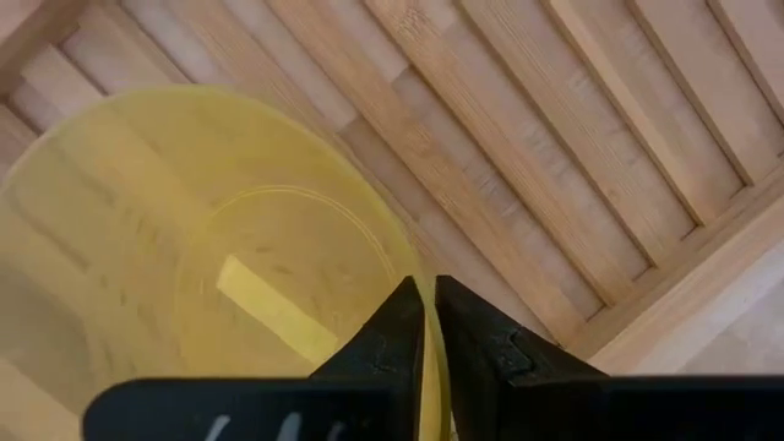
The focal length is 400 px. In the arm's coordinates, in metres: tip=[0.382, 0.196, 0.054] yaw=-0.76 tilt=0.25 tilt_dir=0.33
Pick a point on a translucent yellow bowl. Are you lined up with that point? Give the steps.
Translucent yellow bowl: pixel (208, 252)
Where the gripper would land: (406, 256)
Gap right in the image ≈ -0.073 m
Gap up in the image ≈ 0.005 m
Image right, in the arm's axes = (cos(yaw), sin(yaw)) = (cos(-0.76), sin(-0.76)) = (0.725, -0.689)
Image up, in the arm's axes = (-sin(yaw), cos(yaw)) = (0.689, 0.725)
Move = gap right × image right + gap up × image up = -0.073 × (0.725, -0.689) + 0.005 × (0.689, 0.725) = (-0.049, 0.054) m
New position = tip + move = (0.382, 0.196) + (-0.049, 0.054) = (0.333, 0.250) m
Length of the move = √((-0.049)² + 0.054²) = 0.073 m
Lined up (within 0.02 m)? 0.073 ≥ 0.02, so no
